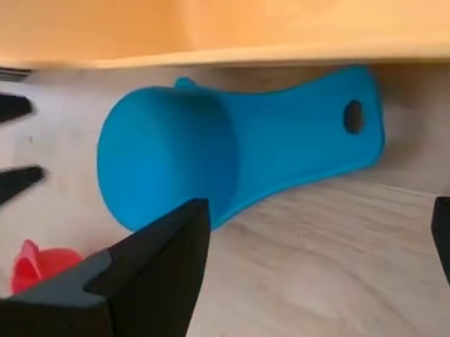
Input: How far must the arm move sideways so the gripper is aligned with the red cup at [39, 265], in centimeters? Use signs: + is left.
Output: +13.5
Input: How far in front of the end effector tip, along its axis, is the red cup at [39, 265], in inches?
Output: 3.0
